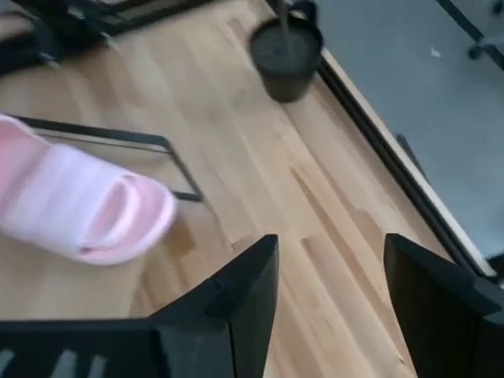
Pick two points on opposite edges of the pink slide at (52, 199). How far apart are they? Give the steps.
Physical span ≈ 9.5 cm
Edges: (36, 244), (73, 147)
Span in the image = √((73 - 36)² + (244 - 147)²) = 104 px
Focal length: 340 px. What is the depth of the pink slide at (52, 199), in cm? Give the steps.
Distance = focal length · physical span / span in the image = 340 · 9.5 / 104 = 31.1 cm
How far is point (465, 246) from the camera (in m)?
0.510
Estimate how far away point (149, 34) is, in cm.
65.6
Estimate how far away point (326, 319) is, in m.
0.472
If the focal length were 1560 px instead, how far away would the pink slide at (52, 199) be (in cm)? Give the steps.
Distance = focal length · physical span / span in the image = 1560 · 9.5 / 104 = 142.5 cm
